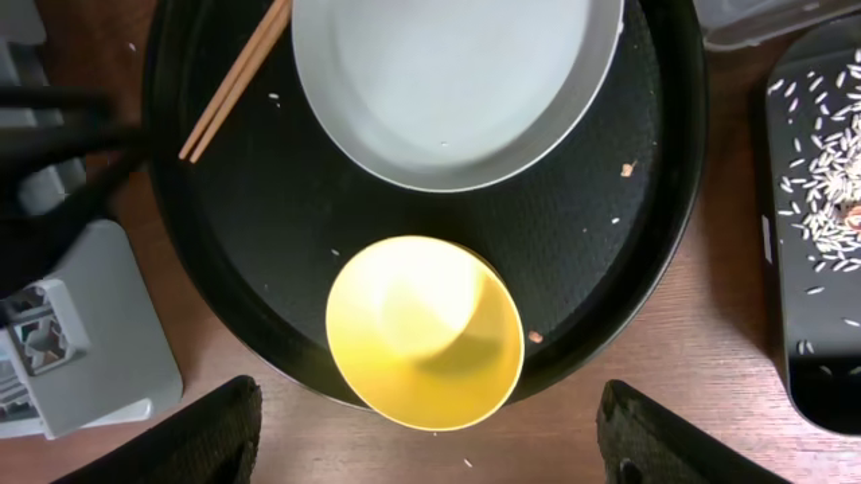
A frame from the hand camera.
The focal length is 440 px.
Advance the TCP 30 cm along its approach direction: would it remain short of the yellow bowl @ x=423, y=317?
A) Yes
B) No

B)

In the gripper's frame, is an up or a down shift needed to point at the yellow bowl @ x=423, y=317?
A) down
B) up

A)

